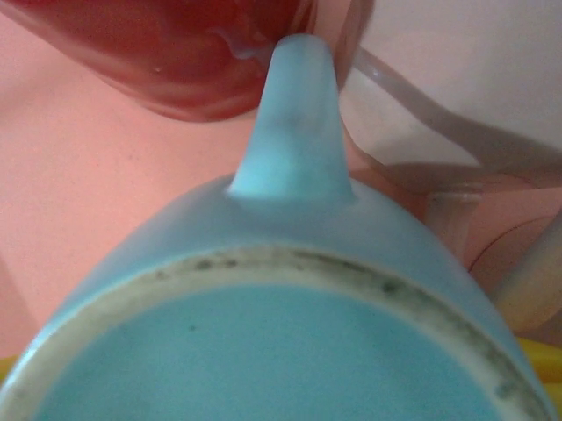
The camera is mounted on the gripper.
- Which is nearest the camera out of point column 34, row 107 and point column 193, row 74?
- Point column 193, row 74.
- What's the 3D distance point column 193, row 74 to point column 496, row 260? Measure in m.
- 0.12m.
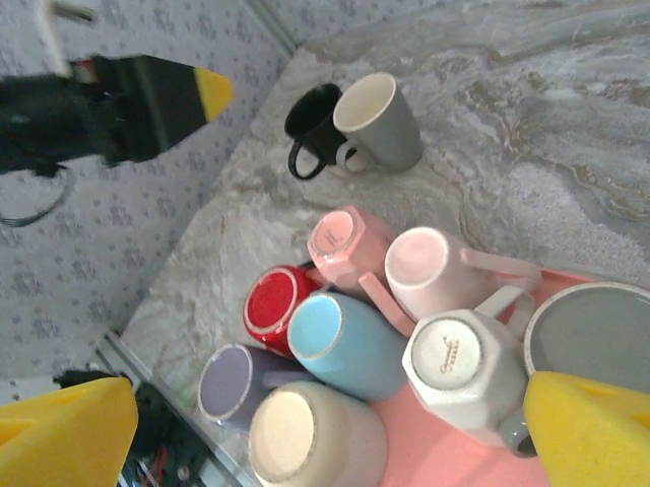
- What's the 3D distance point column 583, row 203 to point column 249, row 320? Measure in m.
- 0.33m.
